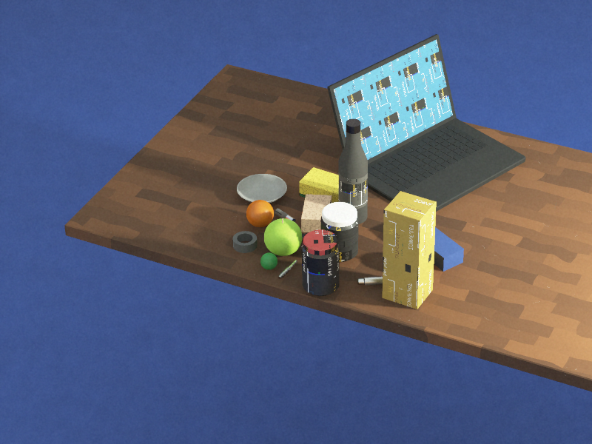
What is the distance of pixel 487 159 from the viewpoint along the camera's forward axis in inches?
143.90

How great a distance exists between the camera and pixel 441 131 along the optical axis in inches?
147.51

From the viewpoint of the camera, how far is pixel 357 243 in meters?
3.38

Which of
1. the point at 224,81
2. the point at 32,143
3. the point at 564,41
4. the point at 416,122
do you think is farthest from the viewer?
the point at 564,41

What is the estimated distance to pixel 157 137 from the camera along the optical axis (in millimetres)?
3770

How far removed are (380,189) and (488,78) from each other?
206.2 centimetres

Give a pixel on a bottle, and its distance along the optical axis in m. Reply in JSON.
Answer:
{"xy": [354, 171], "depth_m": 3.412}

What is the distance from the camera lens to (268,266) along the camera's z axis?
3.35m

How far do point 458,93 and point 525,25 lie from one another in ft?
1.68

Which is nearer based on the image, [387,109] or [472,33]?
[387,109]

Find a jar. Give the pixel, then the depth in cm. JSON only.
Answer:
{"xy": [320, 263], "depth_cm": 324.8}

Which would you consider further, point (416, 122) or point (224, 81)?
point (224, 81)

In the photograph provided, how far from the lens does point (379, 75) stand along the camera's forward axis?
363.3 centimetres

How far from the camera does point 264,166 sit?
3.67 m

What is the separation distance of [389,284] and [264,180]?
47.2 cm

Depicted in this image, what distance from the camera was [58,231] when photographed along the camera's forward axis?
4.90 m

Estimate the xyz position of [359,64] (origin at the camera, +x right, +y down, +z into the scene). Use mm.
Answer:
(211, -526, 5634)

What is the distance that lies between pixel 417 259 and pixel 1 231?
2.03 metres

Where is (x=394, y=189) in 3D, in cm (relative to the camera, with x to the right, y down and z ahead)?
(20.8, -6.8, 356.9)
